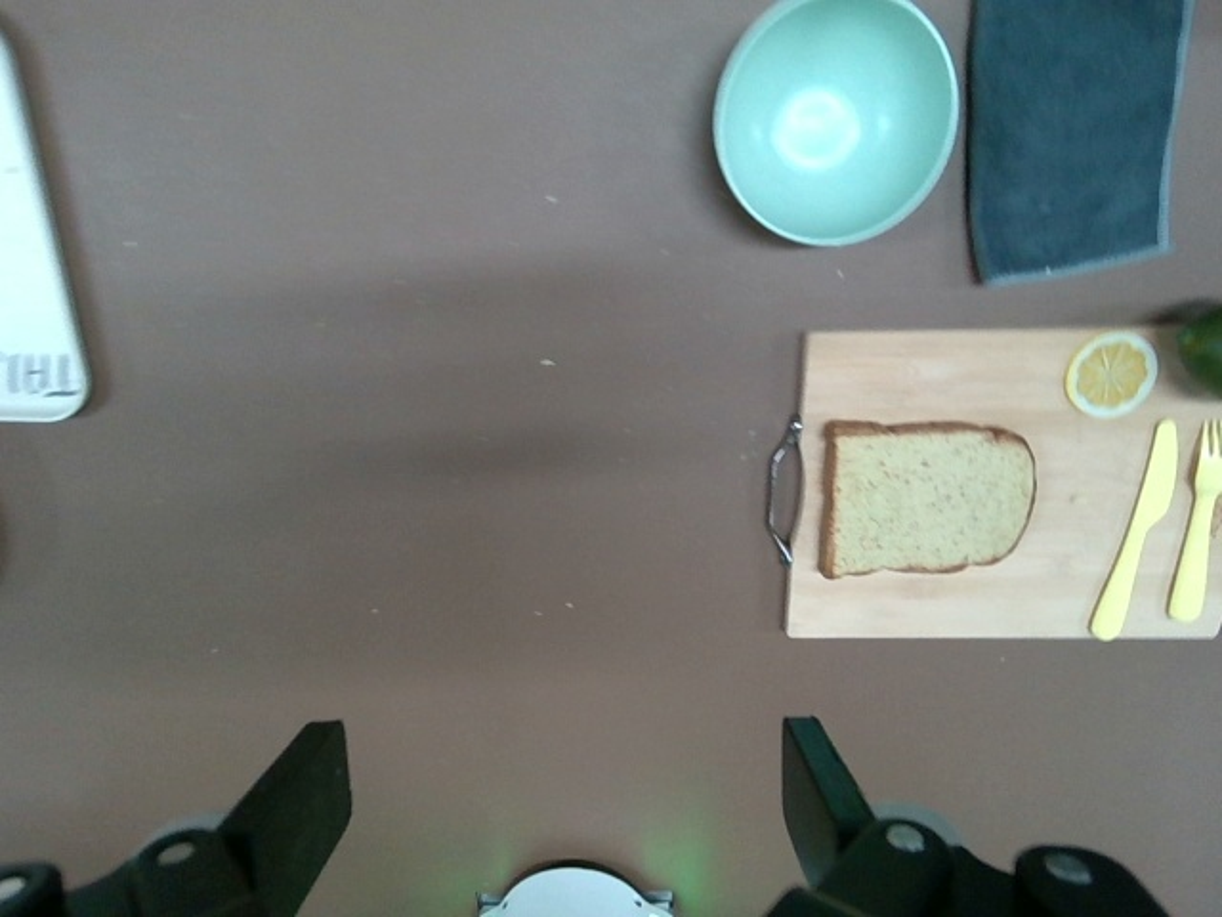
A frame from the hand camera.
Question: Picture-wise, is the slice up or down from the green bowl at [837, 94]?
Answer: Down

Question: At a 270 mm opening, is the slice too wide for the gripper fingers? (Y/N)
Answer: N

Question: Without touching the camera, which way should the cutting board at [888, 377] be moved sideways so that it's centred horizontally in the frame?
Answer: Left

